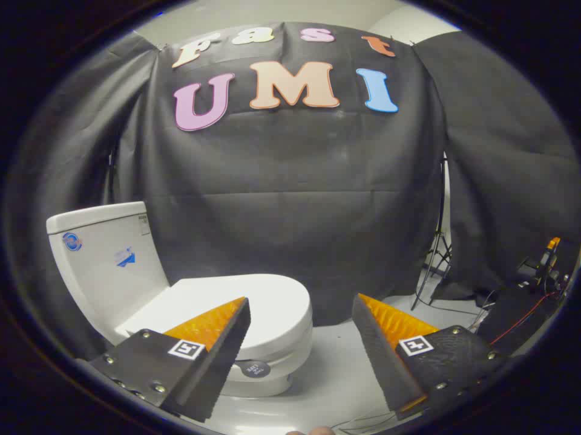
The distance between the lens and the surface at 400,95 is 65.8 centimetres.
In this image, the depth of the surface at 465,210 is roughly 67.4 centimetres.
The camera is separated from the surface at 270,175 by 71.8 centimetres.
